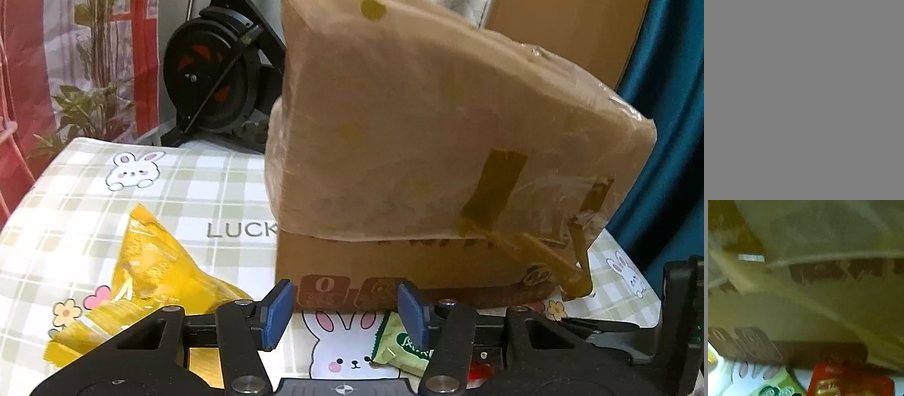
which is deeper the spot at x=774, y=314 or the spot at x=778, y=209
The spot at x=774, y=314 is the more distant one.
which is deeper the spot at x=834, y=394 or the spot at x=876, y=270
The spot at x=834, y=394 is the more distant one.
which is deeper the spot at x=892, y=339 or the spot at x=874, y=200
The spot at x=892, y=339 is the more distant one.
Camera distance of the cardboard box located at x=851, y=246?
Approximately 11.7 cm.
Can you tell how far the spot at x=824, y=201 is from the camera?
Roughly 10.7 cm from the viewpoint.
how far the cardboard box located at x=851, y=246 from the spot at x=824, y=201
I get 2.5 cm.
Estimate, in the real 3D scene, the distance from the spot at x=892, y=339 to the spot at x=834, y=394.
It comes to 5.2 cm.
